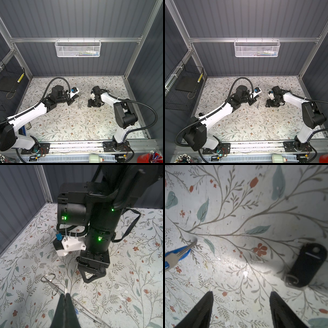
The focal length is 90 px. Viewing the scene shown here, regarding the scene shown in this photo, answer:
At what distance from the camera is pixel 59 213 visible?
0.537 feet

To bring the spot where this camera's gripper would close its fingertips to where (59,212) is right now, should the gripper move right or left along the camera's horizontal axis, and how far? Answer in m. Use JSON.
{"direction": "left", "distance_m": 0.022}

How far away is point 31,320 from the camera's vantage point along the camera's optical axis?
25.6cm

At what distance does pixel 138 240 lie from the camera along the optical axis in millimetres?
415

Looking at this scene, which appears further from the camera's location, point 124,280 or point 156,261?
point 156,261

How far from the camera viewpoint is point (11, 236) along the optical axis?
469 millimetres

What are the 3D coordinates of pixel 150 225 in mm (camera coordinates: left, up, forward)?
(-291, 86, 459)

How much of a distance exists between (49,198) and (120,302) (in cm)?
74.0

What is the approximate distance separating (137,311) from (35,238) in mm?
476

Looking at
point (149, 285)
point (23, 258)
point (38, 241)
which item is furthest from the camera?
point (38, 241)

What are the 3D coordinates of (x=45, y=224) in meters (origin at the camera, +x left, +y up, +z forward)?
(0.217, 0.124, 0.514)

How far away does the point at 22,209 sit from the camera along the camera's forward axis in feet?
1.66

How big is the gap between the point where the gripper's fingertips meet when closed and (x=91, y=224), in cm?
14.9

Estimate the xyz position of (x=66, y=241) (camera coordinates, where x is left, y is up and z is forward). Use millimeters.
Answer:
(41, 13, 241)

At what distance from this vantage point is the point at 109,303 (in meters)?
0.29

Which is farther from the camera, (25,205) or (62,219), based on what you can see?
(25,205)

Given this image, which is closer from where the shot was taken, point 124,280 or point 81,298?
point 81,298

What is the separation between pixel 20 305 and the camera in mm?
278

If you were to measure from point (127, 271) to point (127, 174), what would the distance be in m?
0.29

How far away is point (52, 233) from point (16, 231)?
244mm

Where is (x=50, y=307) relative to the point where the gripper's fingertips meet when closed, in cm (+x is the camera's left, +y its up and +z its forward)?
(7.9, -13.0, 18.4)

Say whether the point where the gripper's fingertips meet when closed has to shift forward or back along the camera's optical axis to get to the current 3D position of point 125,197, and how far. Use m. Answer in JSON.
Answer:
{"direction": "forward", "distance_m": 0.046}

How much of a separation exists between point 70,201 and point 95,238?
0.09m

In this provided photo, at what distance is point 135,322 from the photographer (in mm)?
264

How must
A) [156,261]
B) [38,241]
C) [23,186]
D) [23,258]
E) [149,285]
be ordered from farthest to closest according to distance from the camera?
[23,186], [38,241], [23,258], [156,261], [149,285]

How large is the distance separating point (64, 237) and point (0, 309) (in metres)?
0.33

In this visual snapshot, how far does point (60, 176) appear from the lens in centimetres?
56.8
